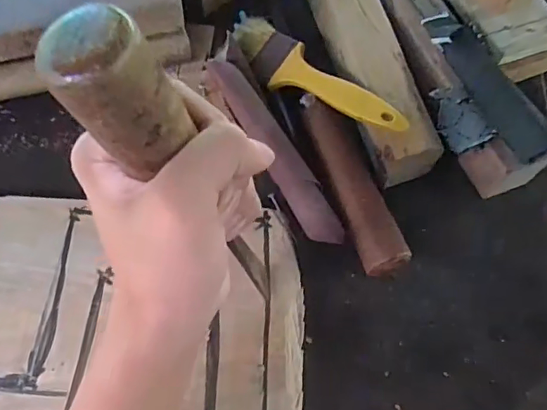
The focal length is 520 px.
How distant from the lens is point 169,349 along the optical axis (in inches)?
8.29

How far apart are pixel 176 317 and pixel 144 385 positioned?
35mm

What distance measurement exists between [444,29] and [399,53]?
4.2cm

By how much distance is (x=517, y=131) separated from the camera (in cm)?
36.6

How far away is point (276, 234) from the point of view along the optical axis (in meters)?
0.364

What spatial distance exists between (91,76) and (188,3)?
0.346 metres

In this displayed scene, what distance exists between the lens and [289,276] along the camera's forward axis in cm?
35.5

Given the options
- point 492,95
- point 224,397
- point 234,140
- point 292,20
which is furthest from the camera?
point 292,20

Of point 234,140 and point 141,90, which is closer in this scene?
point 141,90

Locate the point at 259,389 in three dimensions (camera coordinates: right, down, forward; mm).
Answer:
(-9, 114, 319)

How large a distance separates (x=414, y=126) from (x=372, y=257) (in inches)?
3.85

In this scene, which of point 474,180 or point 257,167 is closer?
point 257,167

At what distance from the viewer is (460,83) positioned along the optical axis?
38.4 centimetres

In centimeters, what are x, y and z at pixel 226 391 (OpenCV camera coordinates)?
(-2.9, 11.4, 31.8)

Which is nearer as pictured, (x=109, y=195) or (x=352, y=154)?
(x=109, y=195)

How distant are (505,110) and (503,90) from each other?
0.58 inches

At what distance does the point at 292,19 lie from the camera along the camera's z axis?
47.2cm

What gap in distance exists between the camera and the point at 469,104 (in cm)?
38.4

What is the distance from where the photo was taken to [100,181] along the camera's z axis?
0.203 m

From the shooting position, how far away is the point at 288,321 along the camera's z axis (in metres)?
0.342

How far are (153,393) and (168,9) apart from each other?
0.274 m

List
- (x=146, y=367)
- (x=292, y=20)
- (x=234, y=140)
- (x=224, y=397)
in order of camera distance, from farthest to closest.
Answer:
(x=292, y=20)
(x=224, y=397)
(x=146, y=367)
(x=234, y=140)

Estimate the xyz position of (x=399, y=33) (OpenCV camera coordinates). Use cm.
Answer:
(10.2, -13.9, 42.1)
